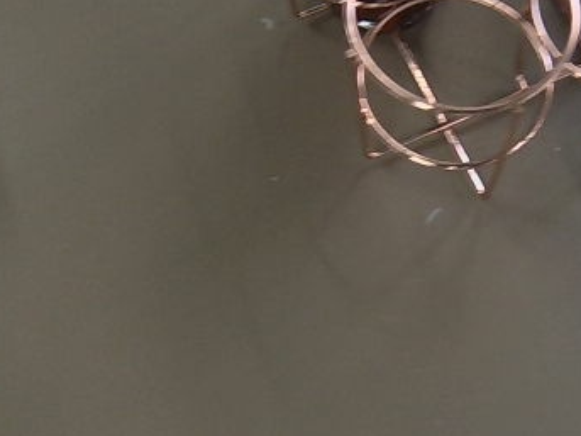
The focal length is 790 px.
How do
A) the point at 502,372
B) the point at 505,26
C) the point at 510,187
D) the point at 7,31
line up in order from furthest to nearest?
1. the point at 7,31
2. the point at 505,26
3. the point at 510,187
4. the point at 502,372

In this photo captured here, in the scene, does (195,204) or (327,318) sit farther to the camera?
(195,204)

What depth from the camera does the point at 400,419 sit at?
36.2 cm

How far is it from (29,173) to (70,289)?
0.065 m

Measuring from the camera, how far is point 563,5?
1.339 feet

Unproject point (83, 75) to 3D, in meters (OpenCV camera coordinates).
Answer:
(-0.107, -0.074, 0.430)

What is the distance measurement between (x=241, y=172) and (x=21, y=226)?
112 mm

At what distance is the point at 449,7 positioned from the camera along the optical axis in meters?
0.418

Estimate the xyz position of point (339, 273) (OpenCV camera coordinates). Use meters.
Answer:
(0.024, 0.027, 0.384)

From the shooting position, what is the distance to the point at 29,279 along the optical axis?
40.3 centimetres

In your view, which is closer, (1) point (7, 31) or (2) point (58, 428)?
(2) point (58, 428)

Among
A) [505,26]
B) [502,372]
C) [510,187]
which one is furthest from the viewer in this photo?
[505,26]

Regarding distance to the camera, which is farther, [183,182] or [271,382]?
[183,182]

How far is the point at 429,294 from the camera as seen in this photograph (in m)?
0.376

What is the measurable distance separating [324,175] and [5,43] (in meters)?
0.186

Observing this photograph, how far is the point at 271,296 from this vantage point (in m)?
0.385

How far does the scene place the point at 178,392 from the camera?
0.378 m

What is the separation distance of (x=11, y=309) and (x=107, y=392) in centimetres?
6.4

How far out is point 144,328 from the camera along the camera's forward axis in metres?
0.389

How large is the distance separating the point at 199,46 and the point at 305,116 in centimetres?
7.0

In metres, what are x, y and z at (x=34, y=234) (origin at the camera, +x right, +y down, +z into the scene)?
(-0.126, 0.009, 0.409)

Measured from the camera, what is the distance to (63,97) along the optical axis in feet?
1.405

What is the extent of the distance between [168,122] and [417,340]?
169mm
